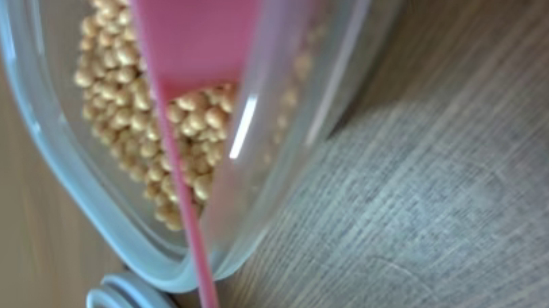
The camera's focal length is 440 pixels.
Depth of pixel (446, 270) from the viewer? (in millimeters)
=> approximately 146 mm
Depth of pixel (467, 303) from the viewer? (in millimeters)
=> approximately 145 mm
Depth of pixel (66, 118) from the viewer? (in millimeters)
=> approximately 159 mm
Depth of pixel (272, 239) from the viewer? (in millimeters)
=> approximately 205 mm
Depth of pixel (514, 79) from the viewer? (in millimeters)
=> approximately 114 mm
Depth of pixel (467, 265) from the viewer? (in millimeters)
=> approximately 140 mm
